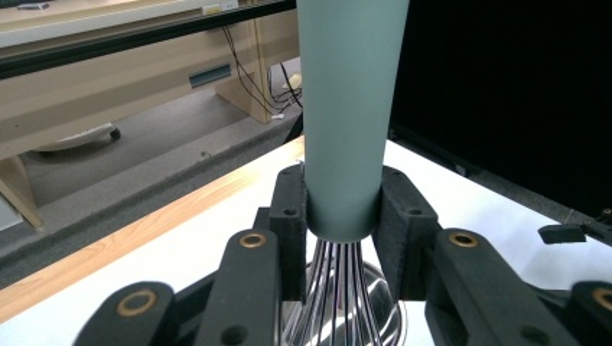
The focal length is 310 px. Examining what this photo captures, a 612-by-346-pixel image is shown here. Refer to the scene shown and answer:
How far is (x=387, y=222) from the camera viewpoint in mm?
87

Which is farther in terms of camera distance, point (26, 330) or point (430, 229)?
point (26, 330)

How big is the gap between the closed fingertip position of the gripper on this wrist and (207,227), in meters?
0.439

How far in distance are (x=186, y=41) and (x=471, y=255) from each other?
54.98 inches

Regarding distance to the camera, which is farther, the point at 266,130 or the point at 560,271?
the point at 266,130

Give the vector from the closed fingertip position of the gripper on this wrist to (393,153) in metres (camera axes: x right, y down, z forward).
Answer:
(0.154, -0.042, 0.469)

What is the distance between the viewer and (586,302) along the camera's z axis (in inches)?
2.24

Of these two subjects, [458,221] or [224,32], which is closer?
[458,221]

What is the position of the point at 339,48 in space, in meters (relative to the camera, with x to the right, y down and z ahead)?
(0.008, -0.027, 0.067)

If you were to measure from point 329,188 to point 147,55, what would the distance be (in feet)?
4.319

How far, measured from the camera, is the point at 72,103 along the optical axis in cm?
106.2

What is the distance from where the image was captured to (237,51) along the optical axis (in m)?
1.399

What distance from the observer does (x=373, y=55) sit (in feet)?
0.223

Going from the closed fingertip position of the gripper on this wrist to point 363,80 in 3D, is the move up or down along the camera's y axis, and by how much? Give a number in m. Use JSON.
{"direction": "up", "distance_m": 0.027}

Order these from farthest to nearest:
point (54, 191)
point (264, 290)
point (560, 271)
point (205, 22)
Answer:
point (54, 191) > point (205, 22) > point (560, 271) > point (264, 290)

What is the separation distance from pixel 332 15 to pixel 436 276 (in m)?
0.062

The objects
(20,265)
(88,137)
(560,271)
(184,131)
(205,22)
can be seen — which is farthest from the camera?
(184,131)

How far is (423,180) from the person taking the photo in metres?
0.513

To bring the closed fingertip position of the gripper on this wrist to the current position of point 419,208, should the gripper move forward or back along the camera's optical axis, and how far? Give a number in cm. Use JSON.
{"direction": "back", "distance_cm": 3.4}

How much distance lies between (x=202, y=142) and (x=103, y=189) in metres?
0.586

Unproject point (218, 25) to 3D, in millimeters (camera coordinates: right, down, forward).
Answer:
(-296, -508, 1073)

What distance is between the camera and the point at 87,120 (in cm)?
111.0

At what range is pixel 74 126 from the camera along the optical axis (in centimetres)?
109.0

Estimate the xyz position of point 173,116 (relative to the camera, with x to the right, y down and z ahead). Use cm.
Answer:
(-83.3, -36.0, 198.6)

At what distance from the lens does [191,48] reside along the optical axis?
4.154 ft

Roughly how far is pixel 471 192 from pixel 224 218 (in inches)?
15.52

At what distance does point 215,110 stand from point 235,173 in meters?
1.571
